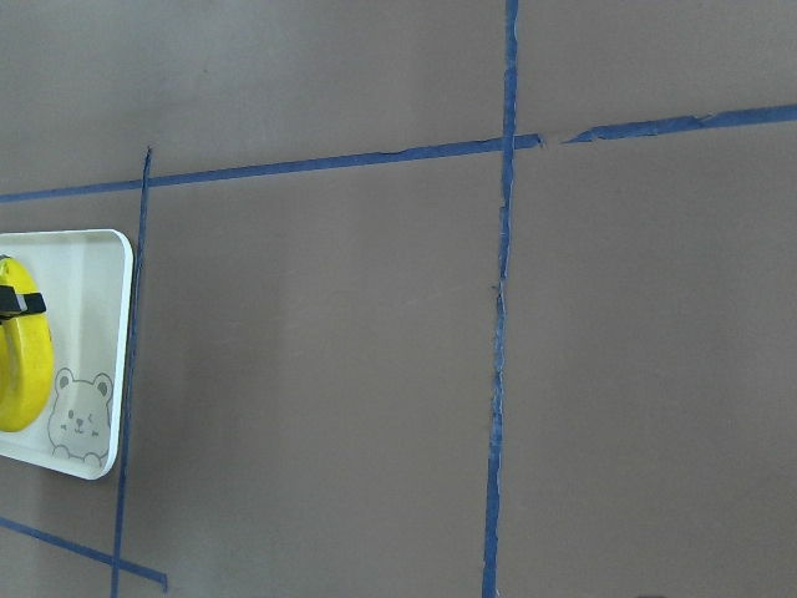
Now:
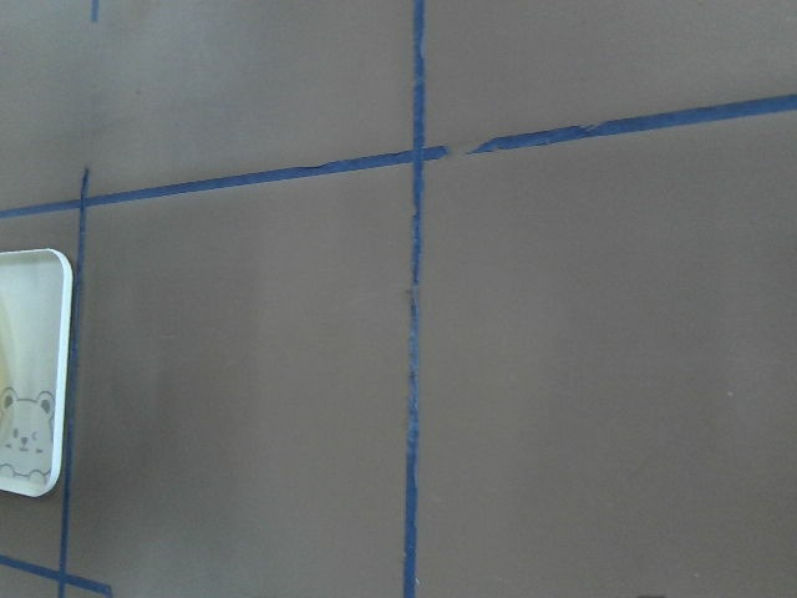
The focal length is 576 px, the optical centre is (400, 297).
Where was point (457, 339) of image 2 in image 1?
[547, 339]
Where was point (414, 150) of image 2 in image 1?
[504, 137]
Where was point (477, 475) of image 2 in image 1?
[565, 483]
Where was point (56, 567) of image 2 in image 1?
[110, 552]
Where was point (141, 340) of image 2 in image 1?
[203, 326]
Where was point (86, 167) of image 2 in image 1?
[148, 147]
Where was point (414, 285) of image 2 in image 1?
[501, 281]
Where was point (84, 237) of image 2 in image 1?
[145, 218]
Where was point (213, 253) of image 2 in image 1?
[282, 240]
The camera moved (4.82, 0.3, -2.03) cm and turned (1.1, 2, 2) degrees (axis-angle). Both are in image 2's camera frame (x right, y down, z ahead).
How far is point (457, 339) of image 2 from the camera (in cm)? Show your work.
Same point in image 1: (547, 339)
Lens distortion: small
Without the rotation = (547, 339) rotated by (-1.1, -2, -2) degrees = (528, 345)
Shift in x = 528 - 457 = 71 px
Pixels from centre = 528 - 400 = 128 px
Depth = (focal length × move right - pixels from centre × move ahead) / shift = (576 × 4.82 - 128 × (-2.03)) / 71 = (2776.32 - (-259.84)) / 71 = 3036.16 / 71 = 42.8 cm
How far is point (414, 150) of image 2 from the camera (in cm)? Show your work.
Same point in image 1: (504, 137)
Lens distortion: small
Without the rotation = (504, 137) rotated by (-1.1, -2, -2) degrees = (478, 147)
Shift in x = 478 - 414 = 64 px
Pixels from centre = 478 - 400 = 78 px
Depth = (focal length × move right - pixels from centre × move ahead) / shift = (576 × 4.82 - 78 × (-2.03)) / 64 = (2776.32 - (-158.34)) / 64 = 2934.66 / 64 = 45.9 cm
